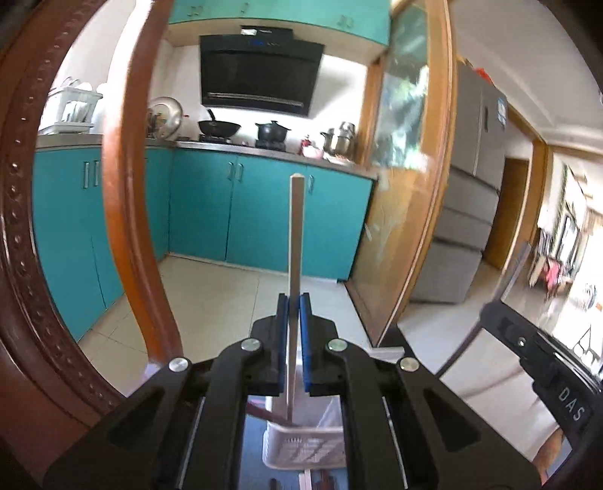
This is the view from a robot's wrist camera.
At what distance from the camera does the point at (265, 249) appear?
[A] 4.8 feet
[B] 1.0 feet
[C] 2.2 feet
A
Give the depth of the point at (460, 216) relative to the camera.
[A] 3.9 feet
[B] 2.0 feet
A
From this vantage point, how far off is the point at (267, 181)?
[A] 20.1 feet
[B] 9.3 feet
[C] 4.3 feet
[D] 43.4 feet
C
Please report the distance between the lens and the point at (276, 215).
[A] 4.5 feet
[B] 8.5 feet
[C] 15.9 feet
A
Give me the depth of the point at (440, 247).
[A] 0.5 feet
[B] 1.0 feet
[C] 4.2 feet
[D] 2.0 feet
C
How far is the point at (153, 336) from me, looking through this camera?
[A] 0.7 feet
[B] 0.4 feet
A
